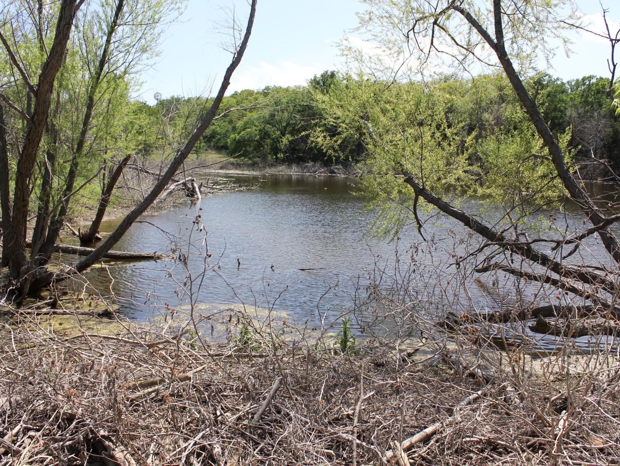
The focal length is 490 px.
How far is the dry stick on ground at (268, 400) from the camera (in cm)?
327.3
